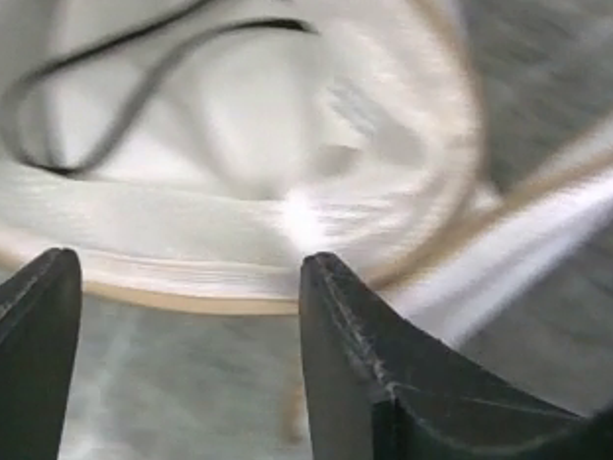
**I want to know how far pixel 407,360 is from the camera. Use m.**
0.094 metres

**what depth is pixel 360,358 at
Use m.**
0.095 metres

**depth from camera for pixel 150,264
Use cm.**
23.8 centimetres

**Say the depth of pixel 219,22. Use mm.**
291 millimetres

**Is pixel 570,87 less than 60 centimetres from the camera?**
yes

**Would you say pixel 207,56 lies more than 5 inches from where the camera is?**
yes

